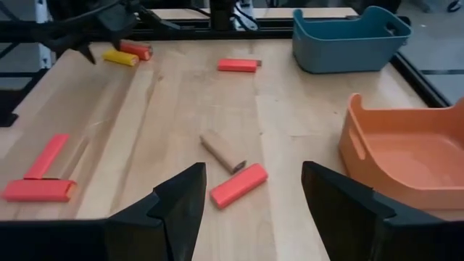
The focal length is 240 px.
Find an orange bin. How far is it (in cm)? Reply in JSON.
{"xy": [402, 144], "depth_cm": 34.4}
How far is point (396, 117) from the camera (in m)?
0.33
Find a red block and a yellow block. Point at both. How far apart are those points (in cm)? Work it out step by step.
Red block: pixel (226, 193), depth ~ 28.2 cm
Yellow block: pixel (127, 59), depth ~ 47.4 cm
Gap across the image ~ 30.3 cm
Depth gap = 47.4 - 28.2 = 19.2 cm
Total distance = sqrt(gap across the image**2 + depth gap**2) = sqrt(30.3**2 + 19.2**2) = 35.9 cm
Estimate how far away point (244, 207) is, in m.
0.28
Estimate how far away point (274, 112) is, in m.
0.39
